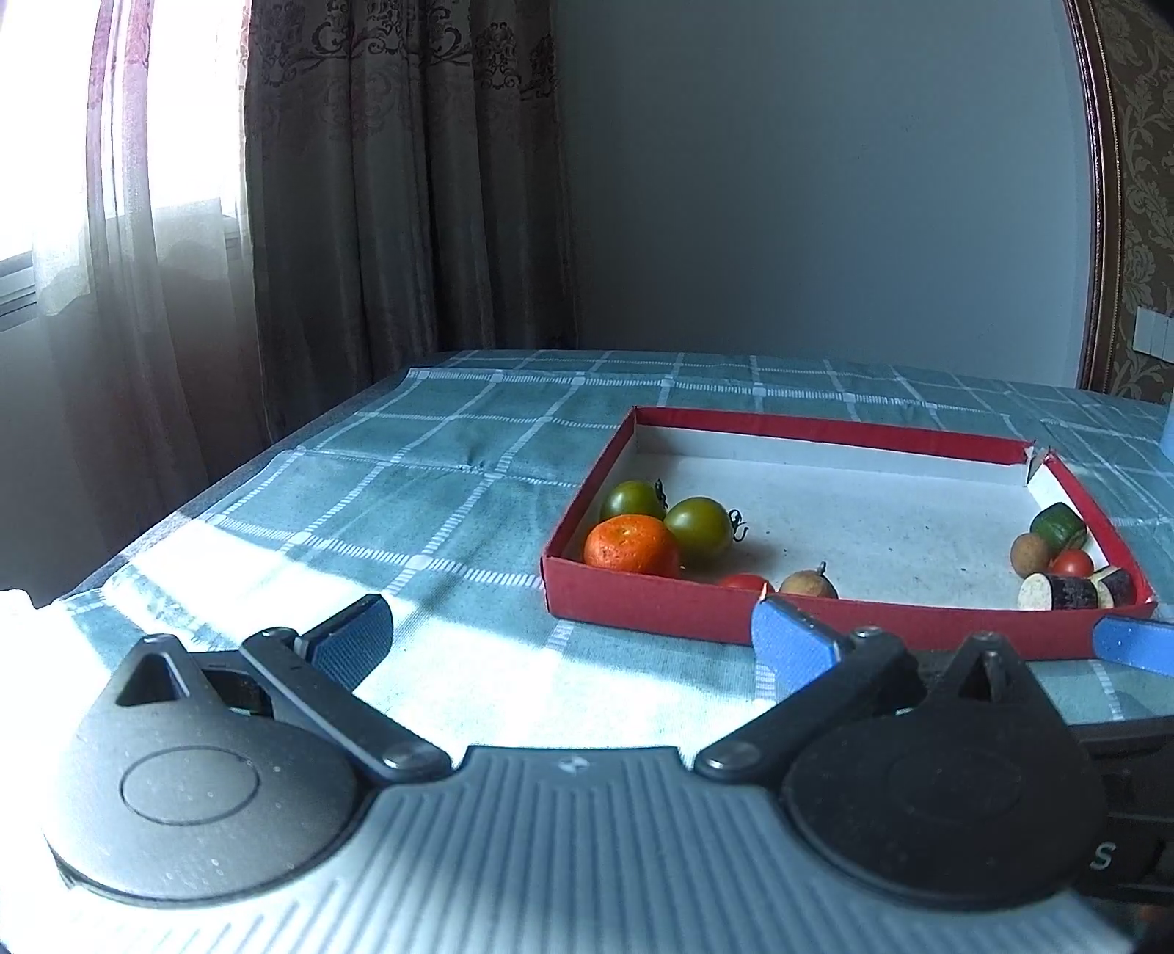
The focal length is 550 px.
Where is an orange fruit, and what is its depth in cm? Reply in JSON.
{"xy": [629, 541], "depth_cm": 23.8}
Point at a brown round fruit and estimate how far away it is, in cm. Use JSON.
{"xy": [1029, 551], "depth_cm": 22.0}
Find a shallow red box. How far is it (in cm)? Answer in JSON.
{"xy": [907, 511], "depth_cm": 29.7}
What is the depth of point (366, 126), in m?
0.704
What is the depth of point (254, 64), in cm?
52.7
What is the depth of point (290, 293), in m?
0.769
